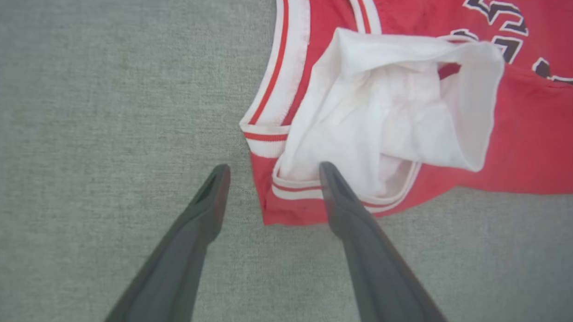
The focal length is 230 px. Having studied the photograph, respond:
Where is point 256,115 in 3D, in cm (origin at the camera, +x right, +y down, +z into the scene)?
(-1.8, -2.7, 13.4)

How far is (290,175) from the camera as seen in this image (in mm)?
122

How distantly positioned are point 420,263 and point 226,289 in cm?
12.6

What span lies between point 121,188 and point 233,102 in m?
0.078

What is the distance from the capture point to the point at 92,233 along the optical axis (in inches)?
4.74

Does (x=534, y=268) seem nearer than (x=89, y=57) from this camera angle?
No

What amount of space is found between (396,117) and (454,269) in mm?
122

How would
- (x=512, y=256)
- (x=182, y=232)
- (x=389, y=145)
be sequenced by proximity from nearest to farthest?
(x=182, y=232), (x=389, y=145), (x=512, y=256)

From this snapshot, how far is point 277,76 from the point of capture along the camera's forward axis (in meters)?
0.137

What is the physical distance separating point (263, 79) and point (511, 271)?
233 mm

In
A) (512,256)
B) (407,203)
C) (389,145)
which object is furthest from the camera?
(512,256)

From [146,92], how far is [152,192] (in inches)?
2.28

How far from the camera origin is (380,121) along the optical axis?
0.382 ft

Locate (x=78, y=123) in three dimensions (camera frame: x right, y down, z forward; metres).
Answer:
(-0.117, -0.021, 0.122)

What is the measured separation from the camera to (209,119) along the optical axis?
13.2 centimetres

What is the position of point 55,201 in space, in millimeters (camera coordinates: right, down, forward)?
(-126, 23, 118)

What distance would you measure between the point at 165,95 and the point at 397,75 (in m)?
0.130

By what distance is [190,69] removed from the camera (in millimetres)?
133

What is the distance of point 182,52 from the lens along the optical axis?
133mm

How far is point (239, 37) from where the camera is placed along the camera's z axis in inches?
5.47

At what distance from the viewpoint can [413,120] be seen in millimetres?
117

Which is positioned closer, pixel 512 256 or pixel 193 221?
pixel 193 221

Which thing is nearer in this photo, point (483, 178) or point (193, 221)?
point (193, 221)
